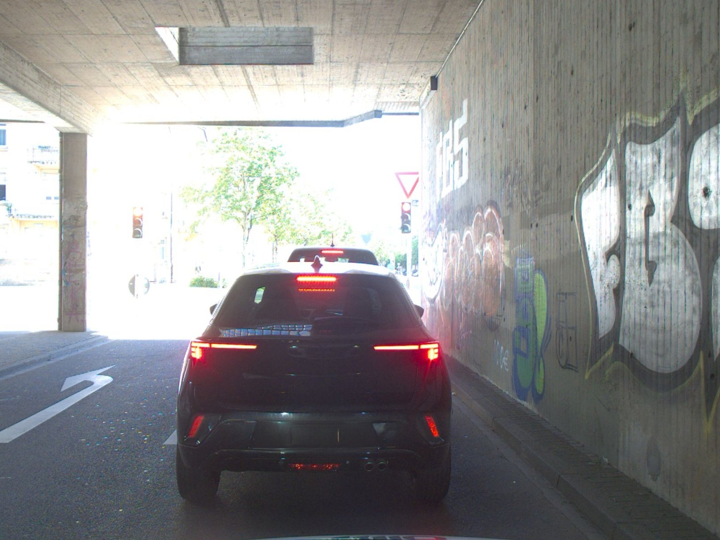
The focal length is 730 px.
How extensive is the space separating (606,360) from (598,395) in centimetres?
47

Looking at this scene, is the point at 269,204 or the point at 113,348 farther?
the point at 269,204

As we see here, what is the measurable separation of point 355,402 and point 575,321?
284cm

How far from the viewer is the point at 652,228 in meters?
4.92

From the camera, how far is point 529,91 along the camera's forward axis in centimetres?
774

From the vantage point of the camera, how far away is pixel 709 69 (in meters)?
4.20

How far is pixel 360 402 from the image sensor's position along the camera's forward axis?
4261mm

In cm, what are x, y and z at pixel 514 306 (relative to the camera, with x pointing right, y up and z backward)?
(177, -40, -839)

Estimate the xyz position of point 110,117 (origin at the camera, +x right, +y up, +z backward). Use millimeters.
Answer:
(-5709, 3328, -16513)

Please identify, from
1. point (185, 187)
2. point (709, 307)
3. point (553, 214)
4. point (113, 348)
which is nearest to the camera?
point (709, 307)

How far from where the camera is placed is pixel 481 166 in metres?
10.1

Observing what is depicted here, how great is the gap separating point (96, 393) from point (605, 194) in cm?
614

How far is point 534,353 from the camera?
24.9 ft

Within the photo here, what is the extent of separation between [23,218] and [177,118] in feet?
110

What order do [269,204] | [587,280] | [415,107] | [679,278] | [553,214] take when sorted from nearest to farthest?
1. [679,278]
2. [587,280]
3. [553,214]
4. [415,107]
5. [269,204]

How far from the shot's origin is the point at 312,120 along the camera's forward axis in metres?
17.6

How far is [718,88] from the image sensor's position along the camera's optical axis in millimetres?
4121

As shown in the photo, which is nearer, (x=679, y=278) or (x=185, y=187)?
(x=679, y=278)

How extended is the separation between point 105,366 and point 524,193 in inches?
268

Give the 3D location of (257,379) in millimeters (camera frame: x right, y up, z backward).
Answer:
(-604, -613, -4282)

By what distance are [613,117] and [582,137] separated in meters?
0.64

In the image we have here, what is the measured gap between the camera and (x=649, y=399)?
16.3ft
